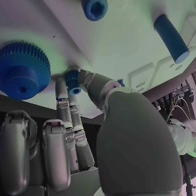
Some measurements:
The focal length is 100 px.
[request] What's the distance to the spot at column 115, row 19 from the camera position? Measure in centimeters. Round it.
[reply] 7 centimeters
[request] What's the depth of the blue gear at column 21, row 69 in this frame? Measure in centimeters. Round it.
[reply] 7 centimeters
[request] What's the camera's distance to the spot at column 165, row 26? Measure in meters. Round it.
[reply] 0.07 meters
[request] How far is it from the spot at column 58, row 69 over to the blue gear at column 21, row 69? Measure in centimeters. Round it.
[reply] 4 centimeters
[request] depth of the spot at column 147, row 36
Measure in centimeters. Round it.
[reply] 10 centimeters
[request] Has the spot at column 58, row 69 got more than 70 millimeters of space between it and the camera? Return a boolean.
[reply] True
